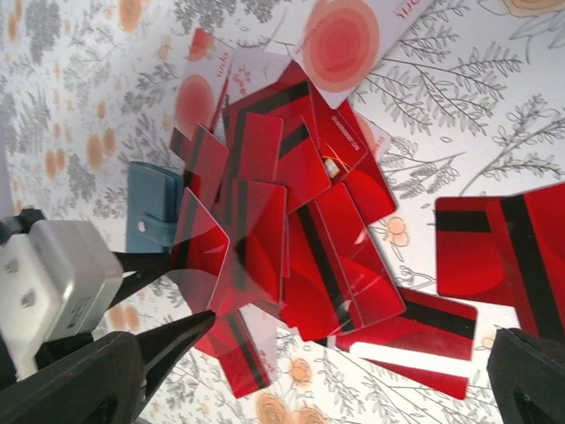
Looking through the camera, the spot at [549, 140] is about 15.9 cm away.
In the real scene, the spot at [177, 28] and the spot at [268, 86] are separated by 12.9 cm, point to point.
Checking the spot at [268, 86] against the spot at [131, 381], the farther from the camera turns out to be the spot at [268, 86].
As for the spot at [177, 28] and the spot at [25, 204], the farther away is the spot at [25, 204].
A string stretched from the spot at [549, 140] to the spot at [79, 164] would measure 51.0 cm.
